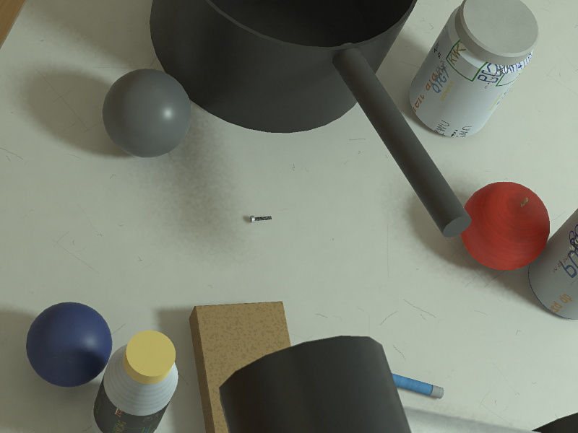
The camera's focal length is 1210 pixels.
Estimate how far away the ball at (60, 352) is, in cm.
77.4
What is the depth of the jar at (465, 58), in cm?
95.2
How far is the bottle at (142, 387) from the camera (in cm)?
75.0
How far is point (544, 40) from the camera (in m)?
1.099
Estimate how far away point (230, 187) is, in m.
0.934
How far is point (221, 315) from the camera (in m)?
0.852
